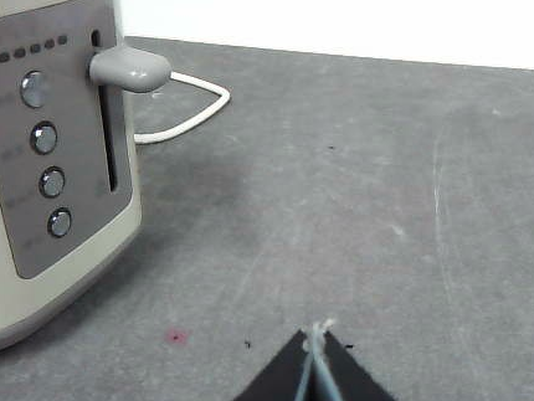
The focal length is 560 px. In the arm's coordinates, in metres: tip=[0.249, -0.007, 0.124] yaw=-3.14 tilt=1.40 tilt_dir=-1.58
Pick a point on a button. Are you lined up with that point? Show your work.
Button: pixel (35, 82)
Where the gripper would land, going straight down: below the picture
Gap right in the picture ≈ -0.115 m
Gap up in the picture ≈ 0.117 m
Picture right, in the arm's axes = (cos(yaw), sin(yaw)) = (cos(-3.14), sin(-3.14)) = (-1.000, -0.002)
Picture up, in the arm's axes = (-sin(yaw), cos(yaw)) = (0.002, -1.000)
Move = gap right * picture right + gap up * picture up = -0.115 * (-1.000, -0.002) + 0.117 * (0.002, -1.000) = (0.115, -0.117) m
New position = tip + move = (0.249, -0.007) + (0.115, -0.117) = (0.364, -0.124) m
Distance to move = sqrt(0.115^2 + (-0.117)^2) = 0.164 m
Lined up (within 0.02 m)? 0.164 >= 0.02, so no
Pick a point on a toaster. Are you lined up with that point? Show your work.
Toaster: pixel (30, 206)
Where the gripper would land, going straight down: below the picture
Gap right in the picture ≈ -0.120 m
Gap up in the picture ≈ 0.106 m
Picture right, in the arm's axes = (cos(yaw), sin(yaw)) = (cos(-3.14), sin(-3.14)) = (-1.000, -0.002)
Picture up, in the arm's axes = (-sin(yaw), cos(yaw)) = (0.002, -1.000)
Move = gap right * picture right + gap up * picture up = -0.120 * (-1.000, -0.002) + 0.106 * (0.002, -1.000) = (0.120, -0.106) m
New position = tip + move = (0.249, -0.007) + (0.120, -0.106) = (0.369, -0.113) m
Distance to move = sqrt(0.120^2 + (-0.106)^2) = 0.160 m
Lined up (within 0.02 m)? 0.160 >= 0.02, so no
